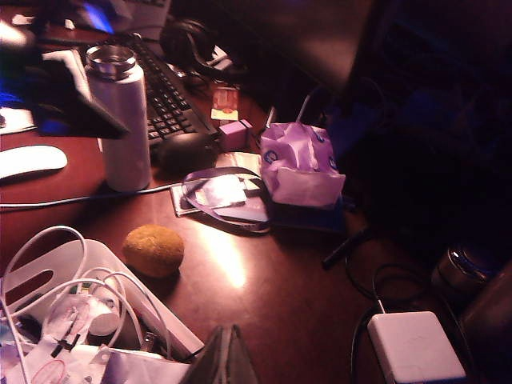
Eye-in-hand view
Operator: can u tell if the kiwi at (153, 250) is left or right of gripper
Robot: Left
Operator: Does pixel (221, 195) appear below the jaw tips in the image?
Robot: No
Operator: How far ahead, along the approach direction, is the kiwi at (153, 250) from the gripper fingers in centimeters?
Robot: Roughly 25 centimeters
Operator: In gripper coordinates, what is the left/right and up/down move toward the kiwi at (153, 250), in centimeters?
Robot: 12 centimeters to the left; 19 centimeters down
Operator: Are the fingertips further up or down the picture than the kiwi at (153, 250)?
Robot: Down
